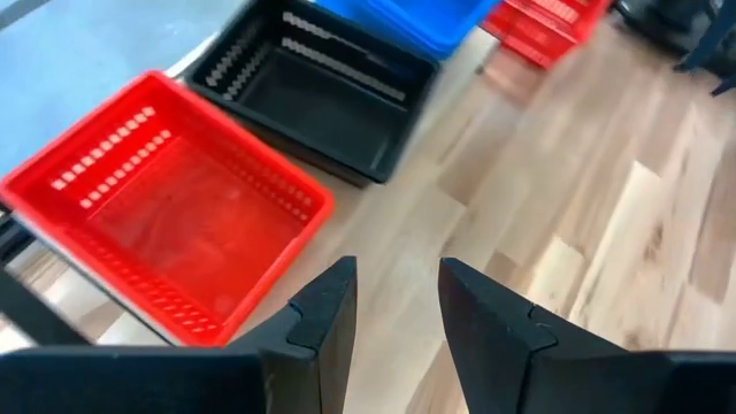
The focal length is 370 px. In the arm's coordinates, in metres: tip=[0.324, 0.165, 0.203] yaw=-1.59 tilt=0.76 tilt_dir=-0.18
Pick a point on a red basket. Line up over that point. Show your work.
Red basket: at (174, 219)
Where the gripper would land: (346, 335)
Offset right in the image ≈ -0.132 m
Offset up in the image ≈ 0.075 m
Image right, in the arm's axes = (cos(yaw), sin(yaw)) = (cos(-1.59), sin(-1.59)) = (-0.019, -1.000)
Image up, in the arm's axes = (-sin(yaw), cos(yaw)) = (1.000, -0.019)
Move = offset right × image right + offset up × image up = -0.132 × (-0.019, -1.000) + 0.075 × (1.000, -0.019) = (0.078, 0.131) m
Goal = tip + move = (0.324, 0.165) + (0.078, 0.131) = (0.402, 0.296) m
Length of the move = √(0.078² + 0.131²) = 0.152 m
Already lined up (within 0.02 m)? 0.152 ≥ 0.02, so no
